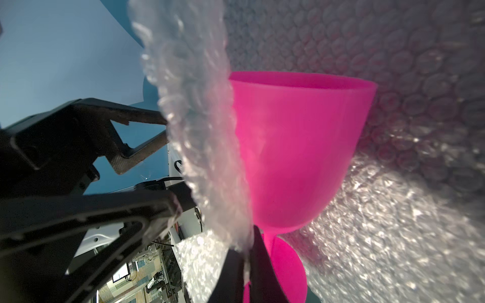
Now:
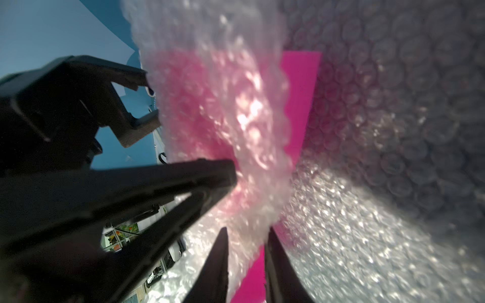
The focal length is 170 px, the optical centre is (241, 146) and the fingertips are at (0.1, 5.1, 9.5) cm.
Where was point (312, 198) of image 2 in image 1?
[356, 211]
